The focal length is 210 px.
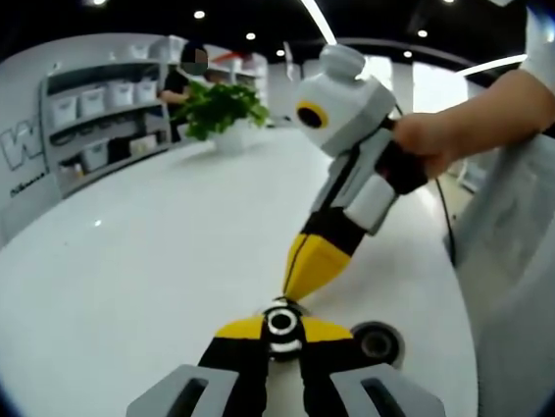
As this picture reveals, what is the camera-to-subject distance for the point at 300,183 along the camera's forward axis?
1.316 ft

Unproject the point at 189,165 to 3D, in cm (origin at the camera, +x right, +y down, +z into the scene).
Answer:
(-29.2, -14.7, 64.6)

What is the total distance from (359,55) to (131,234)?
0.354 meters

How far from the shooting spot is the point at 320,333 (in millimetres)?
85

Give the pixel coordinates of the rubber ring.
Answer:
(281, 314)

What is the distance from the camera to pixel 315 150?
71.0 centimetres

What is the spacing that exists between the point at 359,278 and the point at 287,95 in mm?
5159

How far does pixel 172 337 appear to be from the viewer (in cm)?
12.1

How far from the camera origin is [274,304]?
0.432 ft

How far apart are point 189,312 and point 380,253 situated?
195mm

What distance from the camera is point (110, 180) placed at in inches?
26.68

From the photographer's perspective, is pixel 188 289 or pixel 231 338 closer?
pixel 231 338

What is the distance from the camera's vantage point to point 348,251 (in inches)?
4.70

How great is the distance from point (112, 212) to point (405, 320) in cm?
52.1

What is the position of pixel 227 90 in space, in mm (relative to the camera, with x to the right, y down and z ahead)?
(-179, -422, 646)

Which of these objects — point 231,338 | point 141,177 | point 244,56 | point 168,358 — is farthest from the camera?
point 244,56

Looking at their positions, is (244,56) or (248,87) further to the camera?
(244,56)

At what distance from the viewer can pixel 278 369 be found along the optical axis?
10.2cm
